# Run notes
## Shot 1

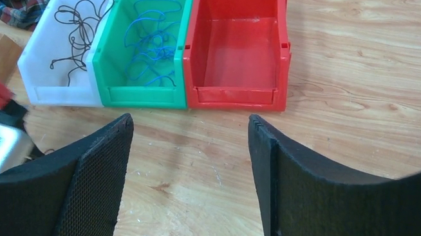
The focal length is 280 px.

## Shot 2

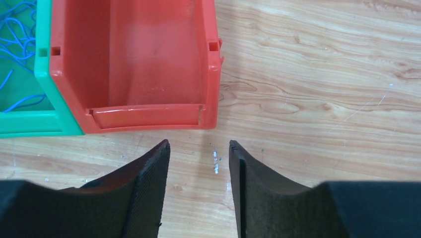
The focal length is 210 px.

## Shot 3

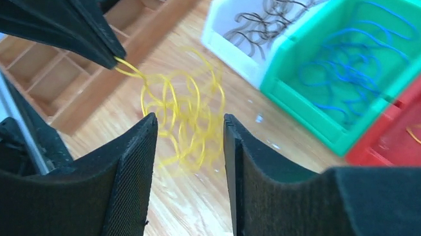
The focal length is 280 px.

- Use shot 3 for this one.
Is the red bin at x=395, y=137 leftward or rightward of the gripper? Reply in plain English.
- I'd say right.
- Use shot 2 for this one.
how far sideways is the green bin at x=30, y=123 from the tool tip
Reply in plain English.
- 146 millimeters left, more or less.
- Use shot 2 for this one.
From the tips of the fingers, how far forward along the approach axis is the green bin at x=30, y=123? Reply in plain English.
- I'd say 31 millimeters.
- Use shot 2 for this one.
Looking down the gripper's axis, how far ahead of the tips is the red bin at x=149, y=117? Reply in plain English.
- Around 40 millimeters to go.
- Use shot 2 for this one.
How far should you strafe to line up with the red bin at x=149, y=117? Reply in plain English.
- For the red bin at x=149, y=117: 46 millimeters left.
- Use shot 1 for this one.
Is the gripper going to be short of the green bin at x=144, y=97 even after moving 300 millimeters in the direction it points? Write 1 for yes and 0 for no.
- 0
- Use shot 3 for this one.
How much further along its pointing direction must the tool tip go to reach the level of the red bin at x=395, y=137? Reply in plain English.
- Looks like 71 millimeters.
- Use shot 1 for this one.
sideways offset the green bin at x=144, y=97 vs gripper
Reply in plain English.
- Roughly 70 millimeters left.
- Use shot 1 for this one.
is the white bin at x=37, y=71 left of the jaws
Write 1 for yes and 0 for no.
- 1
